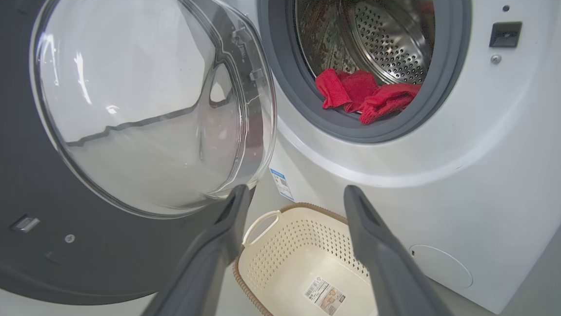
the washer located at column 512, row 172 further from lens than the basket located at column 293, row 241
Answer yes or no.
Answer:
No.
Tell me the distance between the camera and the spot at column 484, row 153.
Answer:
About 243 mm.
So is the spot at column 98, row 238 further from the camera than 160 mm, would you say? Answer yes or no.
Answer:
Yes.
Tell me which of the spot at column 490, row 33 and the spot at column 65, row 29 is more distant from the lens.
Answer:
The spot at column 490, row 33.
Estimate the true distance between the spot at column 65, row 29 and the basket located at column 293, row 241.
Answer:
About 541 mm.
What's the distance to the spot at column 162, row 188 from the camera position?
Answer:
About 240 mm.
